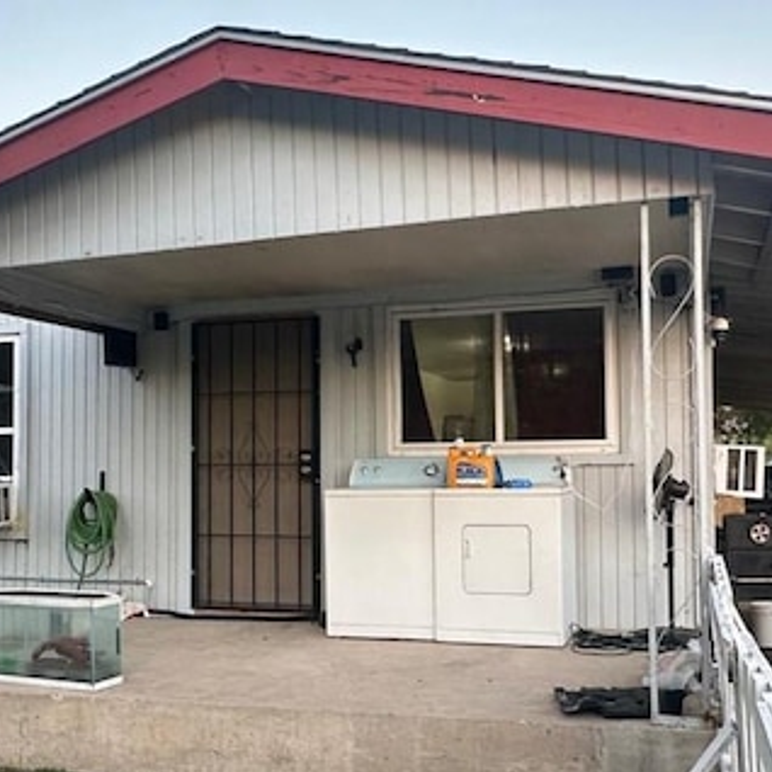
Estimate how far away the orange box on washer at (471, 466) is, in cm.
534.0
